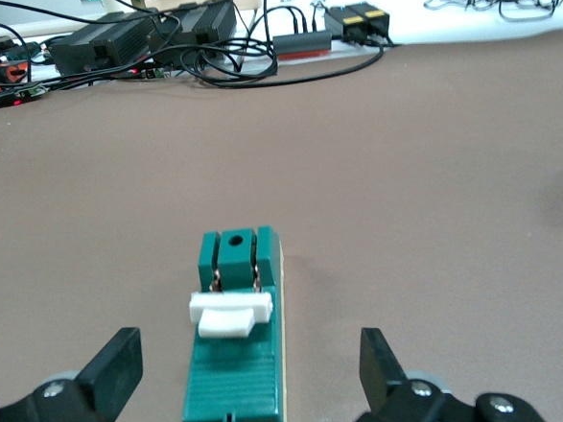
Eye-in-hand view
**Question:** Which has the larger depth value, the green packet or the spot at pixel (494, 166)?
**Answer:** No green packet in view.

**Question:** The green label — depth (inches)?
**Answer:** Not in view.

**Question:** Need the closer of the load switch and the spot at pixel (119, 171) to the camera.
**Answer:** load switch

